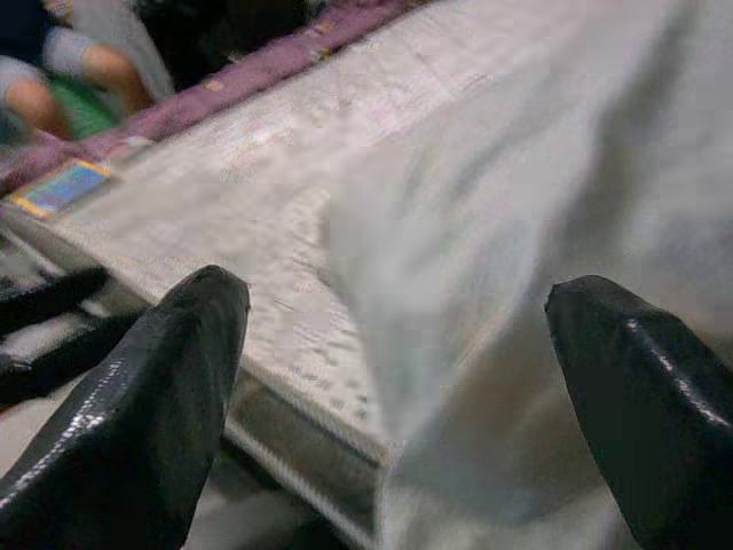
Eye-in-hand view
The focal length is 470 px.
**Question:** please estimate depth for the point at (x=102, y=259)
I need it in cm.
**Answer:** About 64.6 cm.

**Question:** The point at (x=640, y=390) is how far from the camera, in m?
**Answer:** Around 0.071 m.

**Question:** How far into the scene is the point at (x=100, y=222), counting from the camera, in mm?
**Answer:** Approximately 778 mm.

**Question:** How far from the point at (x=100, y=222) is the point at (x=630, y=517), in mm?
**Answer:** Just about 861 mm.

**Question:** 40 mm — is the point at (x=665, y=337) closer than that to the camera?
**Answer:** no

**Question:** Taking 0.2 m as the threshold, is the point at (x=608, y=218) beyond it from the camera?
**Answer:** no

